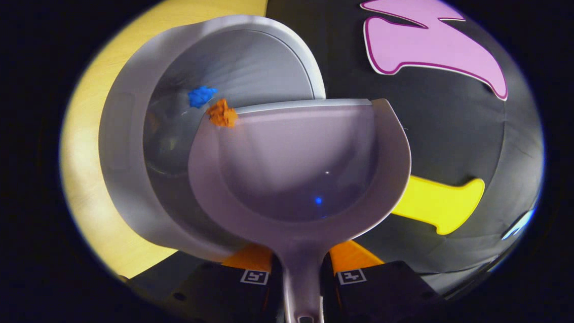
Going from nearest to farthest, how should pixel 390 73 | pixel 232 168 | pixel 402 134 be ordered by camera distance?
pixel 402 134, pixel 232 168, pixel 390 73

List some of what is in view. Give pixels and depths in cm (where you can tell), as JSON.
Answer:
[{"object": "garbage bin", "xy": [128, 139]}, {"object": "orange paper wad", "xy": [223, 113]}, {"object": "dustpan", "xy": [301, 175], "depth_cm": 14.9}, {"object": "blue paper wad", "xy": [200, 95]}]

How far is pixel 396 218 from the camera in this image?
36.4cm

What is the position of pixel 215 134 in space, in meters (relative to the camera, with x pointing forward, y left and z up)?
(0.160, 0.077, 0.033)

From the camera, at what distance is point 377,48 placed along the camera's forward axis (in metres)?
0.26

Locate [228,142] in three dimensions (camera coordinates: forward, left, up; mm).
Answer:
(161, 61, 22)

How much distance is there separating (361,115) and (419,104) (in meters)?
0.26

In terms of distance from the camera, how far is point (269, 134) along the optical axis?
6.15 inches

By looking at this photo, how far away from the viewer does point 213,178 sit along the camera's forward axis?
5.43 inches

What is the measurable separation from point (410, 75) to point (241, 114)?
0.38 metres

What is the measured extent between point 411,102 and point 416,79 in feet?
0.23

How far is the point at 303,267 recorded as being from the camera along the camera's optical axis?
3.25 inches

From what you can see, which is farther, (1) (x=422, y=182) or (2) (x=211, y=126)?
(1) (x=422, y=182)

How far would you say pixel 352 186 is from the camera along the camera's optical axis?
0.14 meters

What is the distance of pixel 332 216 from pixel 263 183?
72 mm

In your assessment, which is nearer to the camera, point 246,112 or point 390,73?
point 246,112

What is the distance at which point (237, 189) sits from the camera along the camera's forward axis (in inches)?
5.89

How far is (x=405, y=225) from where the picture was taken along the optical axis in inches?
13.59
